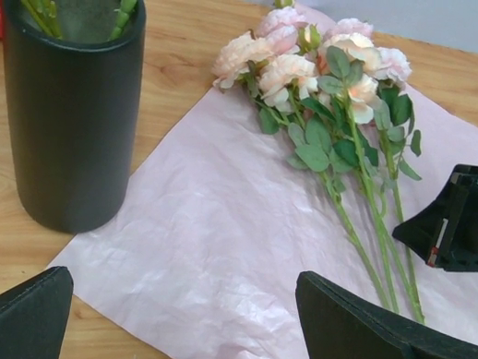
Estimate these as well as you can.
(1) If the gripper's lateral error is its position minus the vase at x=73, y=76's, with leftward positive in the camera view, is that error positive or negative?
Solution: negative
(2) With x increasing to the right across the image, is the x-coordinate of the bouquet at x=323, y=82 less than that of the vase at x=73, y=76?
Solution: no
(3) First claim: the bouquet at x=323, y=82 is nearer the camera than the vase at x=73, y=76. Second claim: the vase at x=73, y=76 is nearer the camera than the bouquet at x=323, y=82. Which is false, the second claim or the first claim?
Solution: the first claim
